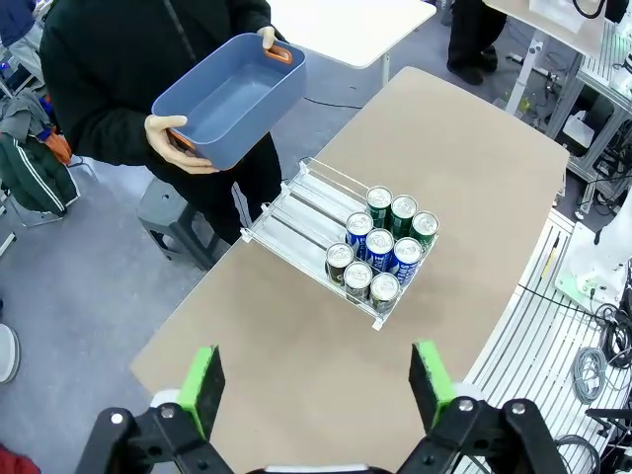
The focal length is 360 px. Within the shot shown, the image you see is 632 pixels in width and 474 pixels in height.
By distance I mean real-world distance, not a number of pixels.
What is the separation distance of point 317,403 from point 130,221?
1.785 metres

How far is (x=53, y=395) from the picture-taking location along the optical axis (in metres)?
1.506

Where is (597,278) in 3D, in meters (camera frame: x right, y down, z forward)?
(0.761, 0.106, 0.741)

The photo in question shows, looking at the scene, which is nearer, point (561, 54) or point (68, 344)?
point (68, 344)

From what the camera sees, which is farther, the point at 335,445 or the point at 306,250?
the point at 306,250

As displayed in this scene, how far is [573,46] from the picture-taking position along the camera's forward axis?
1.106 meters

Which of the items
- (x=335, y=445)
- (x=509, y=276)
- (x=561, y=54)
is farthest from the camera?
(x=561, y=54)

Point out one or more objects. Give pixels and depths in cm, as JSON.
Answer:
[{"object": "dispenser", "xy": [294, 209], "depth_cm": 84.8}, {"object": "bin", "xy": [232, 97], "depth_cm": 69.1}, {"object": "cans", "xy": [380, 260], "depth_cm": 65.6}]

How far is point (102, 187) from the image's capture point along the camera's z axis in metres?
2.106

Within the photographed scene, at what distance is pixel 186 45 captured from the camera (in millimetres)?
621

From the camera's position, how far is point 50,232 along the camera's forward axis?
78.45 inches

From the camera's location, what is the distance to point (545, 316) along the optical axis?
2.621ft

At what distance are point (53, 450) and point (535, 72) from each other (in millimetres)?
4263

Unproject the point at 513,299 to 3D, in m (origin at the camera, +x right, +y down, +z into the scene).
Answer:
(0.517, 0.157, 0.822)

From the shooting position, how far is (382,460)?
0.599 metres

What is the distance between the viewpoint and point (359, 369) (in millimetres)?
683

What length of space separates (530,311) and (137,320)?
5.845 ft

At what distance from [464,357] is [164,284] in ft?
5.191
